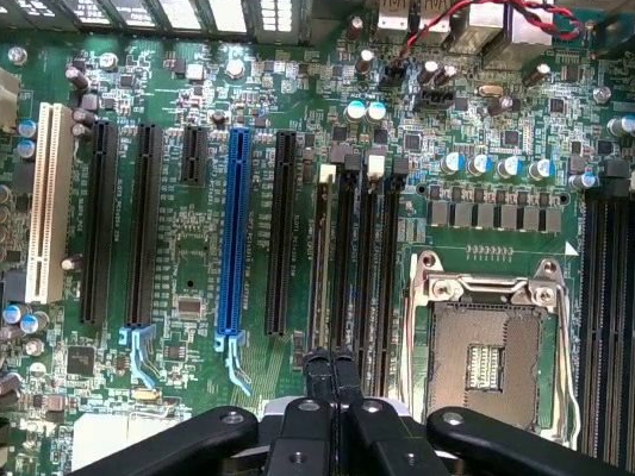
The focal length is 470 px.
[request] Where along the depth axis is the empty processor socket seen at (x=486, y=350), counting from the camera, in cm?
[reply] I'd estimate 21.6 cm.
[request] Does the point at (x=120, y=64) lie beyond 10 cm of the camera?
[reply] yes
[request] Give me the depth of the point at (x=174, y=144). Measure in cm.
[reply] Around 21.1 cm.
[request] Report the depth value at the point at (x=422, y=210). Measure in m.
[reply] Estimated at 0.217 m.
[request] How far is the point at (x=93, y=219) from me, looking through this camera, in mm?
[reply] About 199 mm.
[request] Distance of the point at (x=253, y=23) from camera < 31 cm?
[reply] yes
